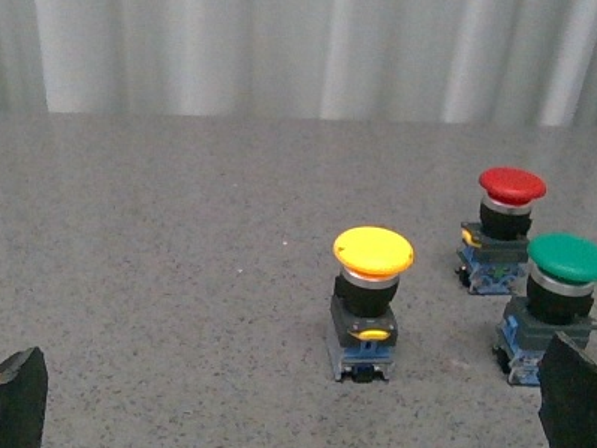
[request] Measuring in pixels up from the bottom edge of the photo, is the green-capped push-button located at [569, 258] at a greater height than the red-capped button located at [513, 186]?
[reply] no
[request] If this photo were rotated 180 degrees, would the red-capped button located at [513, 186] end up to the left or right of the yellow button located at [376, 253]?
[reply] left
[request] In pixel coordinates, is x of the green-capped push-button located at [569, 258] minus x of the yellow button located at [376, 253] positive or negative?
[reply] positive
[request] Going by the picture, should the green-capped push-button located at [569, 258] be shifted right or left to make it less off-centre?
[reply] left
